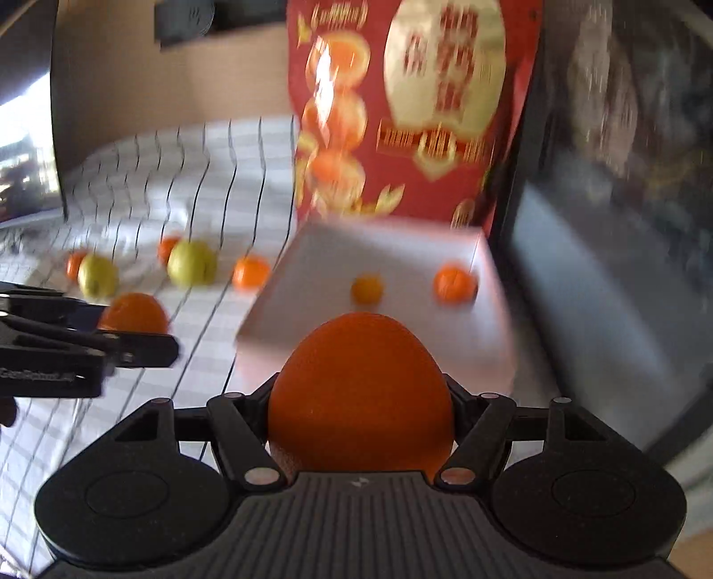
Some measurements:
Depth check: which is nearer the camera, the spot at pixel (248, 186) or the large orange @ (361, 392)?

The large orange @ (361, 392)

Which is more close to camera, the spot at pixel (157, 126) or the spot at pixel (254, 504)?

The spot at pixel (254, 504)

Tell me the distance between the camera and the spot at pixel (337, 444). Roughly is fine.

3 inches

